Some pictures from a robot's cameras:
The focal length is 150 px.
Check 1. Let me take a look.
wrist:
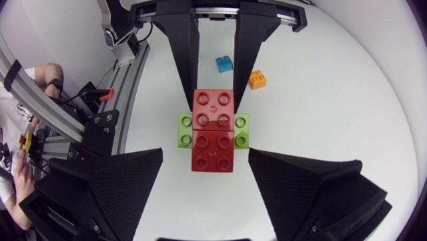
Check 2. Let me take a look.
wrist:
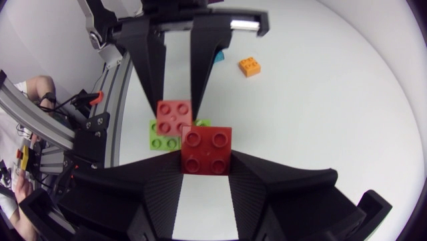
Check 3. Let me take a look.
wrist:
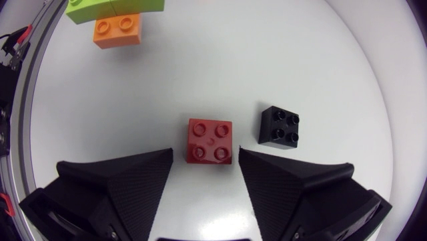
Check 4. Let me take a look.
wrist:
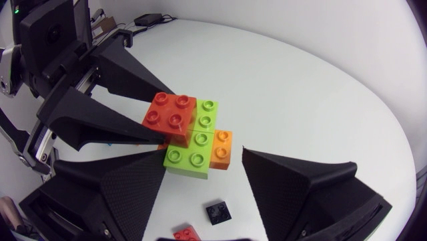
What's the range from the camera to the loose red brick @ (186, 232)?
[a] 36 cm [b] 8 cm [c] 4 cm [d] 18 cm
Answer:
d
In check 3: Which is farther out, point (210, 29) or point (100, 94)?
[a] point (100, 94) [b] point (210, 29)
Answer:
b
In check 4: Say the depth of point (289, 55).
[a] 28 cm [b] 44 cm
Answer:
b
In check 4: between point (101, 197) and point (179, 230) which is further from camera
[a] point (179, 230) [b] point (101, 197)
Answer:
a
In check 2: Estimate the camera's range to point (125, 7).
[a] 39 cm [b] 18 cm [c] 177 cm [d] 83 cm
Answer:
c
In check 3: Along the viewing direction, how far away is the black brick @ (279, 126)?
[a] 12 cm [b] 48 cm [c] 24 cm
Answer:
a
